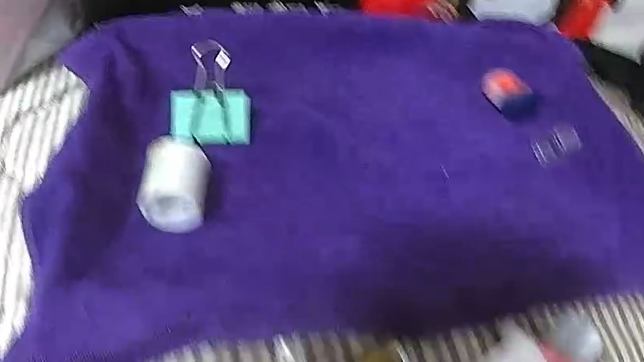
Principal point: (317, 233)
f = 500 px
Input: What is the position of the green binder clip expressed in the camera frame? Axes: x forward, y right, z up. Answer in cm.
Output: (25.8, -5.5, 7.3)
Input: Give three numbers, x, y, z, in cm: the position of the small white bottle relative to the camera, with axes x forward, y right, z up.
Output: (21.0, -6.0, 2.7)
